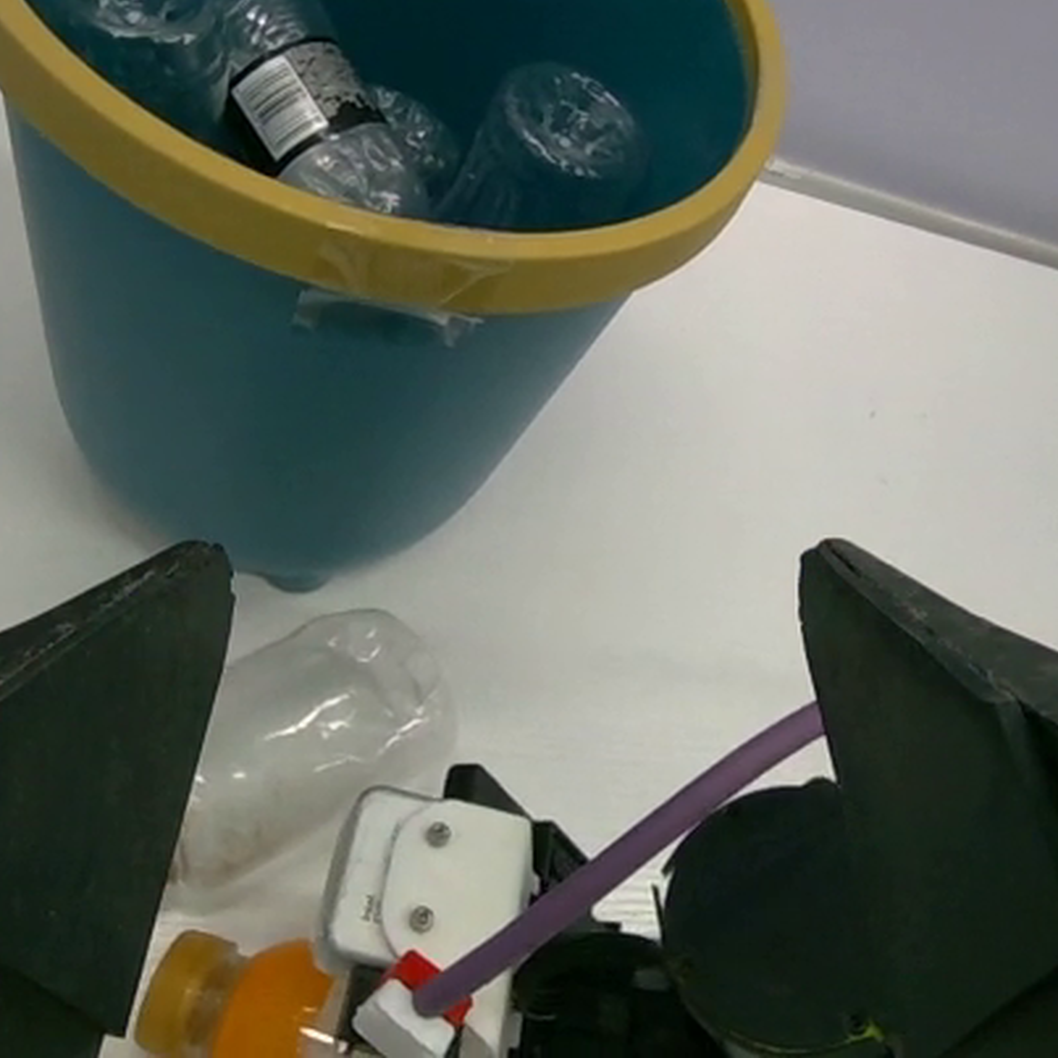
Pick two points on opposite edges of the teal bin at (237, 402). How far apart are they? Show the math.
Real size ~ 20.7 cm
Edges: (22, 194), (746, 194)
Apparent size = 746 - 22 = 724 px
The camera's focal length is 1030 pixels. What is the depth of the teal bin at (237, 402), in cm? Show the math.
Distance from the camera = focal length * real size / apparent size = 1030 * 20.7 / 724 = 29.4 cm
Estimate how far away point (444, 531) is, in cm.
51.6
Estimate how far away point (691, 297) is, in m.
0.668
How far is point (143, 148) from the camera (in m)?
0.214
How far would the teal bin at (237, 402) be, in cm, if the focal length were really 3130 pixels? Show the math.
Distance from the camera = focal length * real size / apparent size = 3130 * 20.7 / 724 = 89.5 cm
